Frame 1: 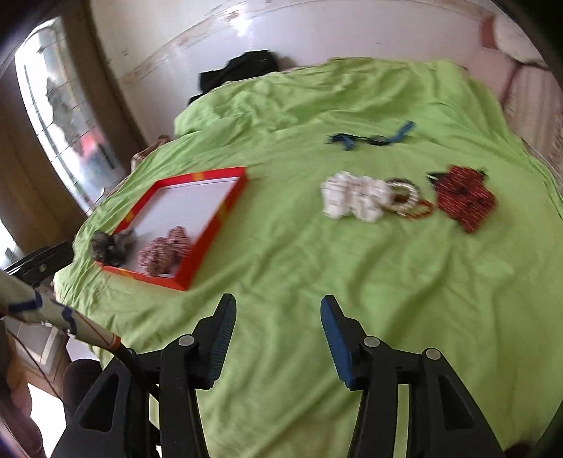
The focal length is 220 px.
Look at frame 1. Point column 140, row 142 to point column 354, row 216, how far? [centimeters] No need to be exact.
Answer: ~138 centimeters.
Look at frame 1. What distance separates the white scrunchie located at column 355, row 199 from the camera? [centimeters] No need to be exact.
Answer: ~26 centimeters.
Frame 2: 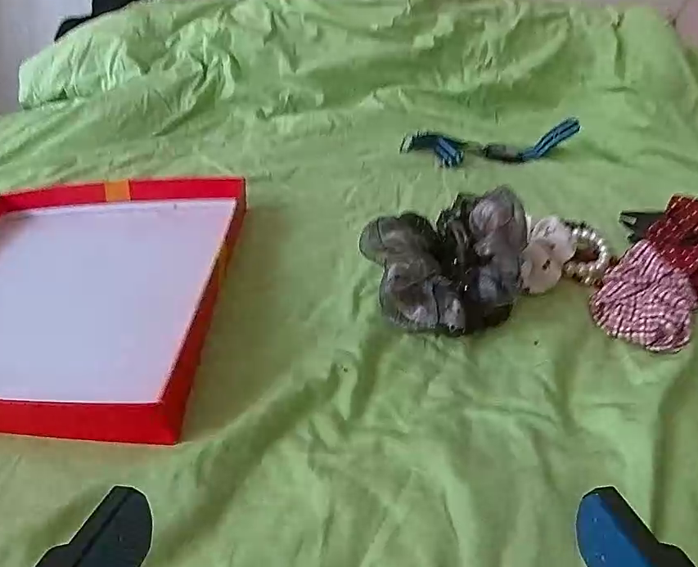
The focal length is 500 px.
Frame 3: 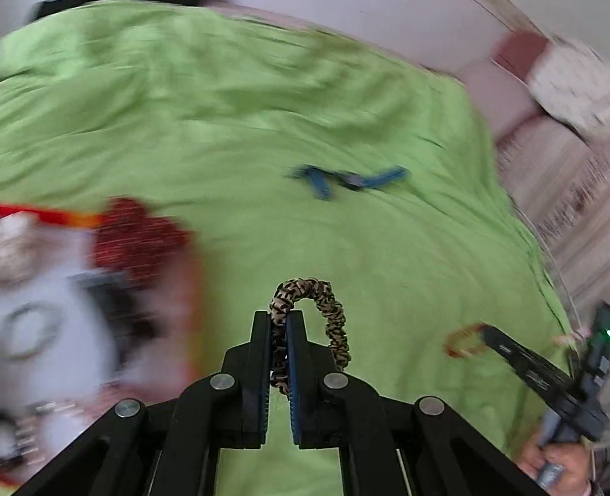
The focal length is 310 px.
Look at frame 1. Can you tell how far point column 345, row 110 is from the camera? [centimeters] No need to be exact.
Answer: ~47 centimeters.
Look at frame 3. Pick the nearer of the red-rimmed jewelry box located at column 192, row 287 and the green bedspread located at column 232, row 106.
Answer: The red-rimmed jewelry box.
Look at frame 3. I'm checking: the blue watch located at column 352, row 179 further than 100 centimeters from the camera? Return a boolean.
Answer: False
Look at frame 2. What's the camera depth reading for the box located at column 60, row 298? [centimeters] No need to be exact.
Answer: ~31 centimeters.
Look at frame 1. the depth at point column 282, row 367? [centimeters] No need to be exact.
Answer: ~16 centimeters.
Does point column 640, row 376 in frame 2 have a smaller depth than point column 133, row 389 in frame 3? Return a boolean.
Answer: False
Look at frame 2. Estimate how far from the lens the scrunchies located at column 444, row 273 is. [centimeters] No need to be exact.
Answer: ~29 centimeters.
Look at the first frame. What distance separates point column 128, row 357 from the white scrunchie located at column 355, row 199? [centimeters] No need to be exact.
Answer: ~28 centimeters.
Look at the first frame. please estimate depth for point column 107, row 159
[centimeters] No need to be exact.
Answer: ~87 centimeters.
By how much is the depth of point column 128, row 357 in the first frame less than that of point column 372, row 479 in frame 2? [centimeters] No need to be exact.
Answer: 15 centimeters.
